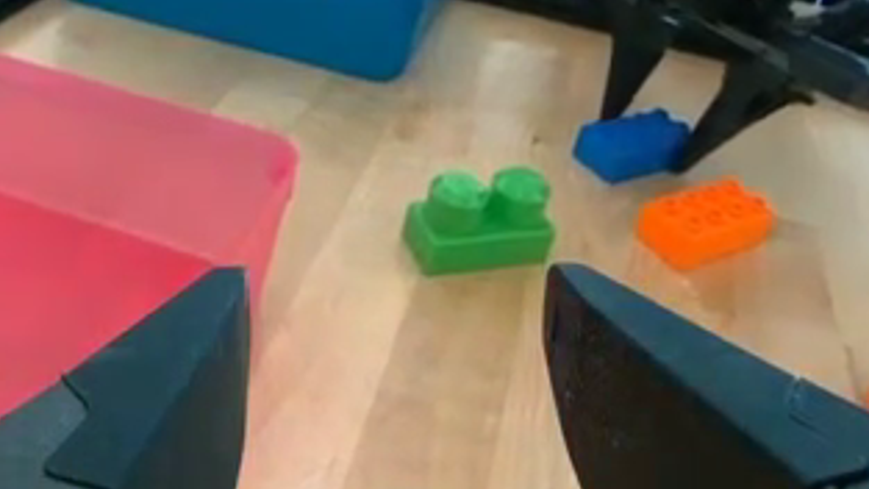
Tapping the blue block seen at (628, 151) on its right edge sends it which way, away from the centre or toward the centre of the image? Toward the centre
In standard image coordinates, is the x value of the orange block seen at (709, 220) less than half the image width? No
Of the two upright gridlines in a rule-of-thirds overlay, which one, left or right, is more distant from the orange block seen at (709, 220)? Left
Would the blue block seen at (628, 151) appear on the left or right if this photo were shown mirrored? Left
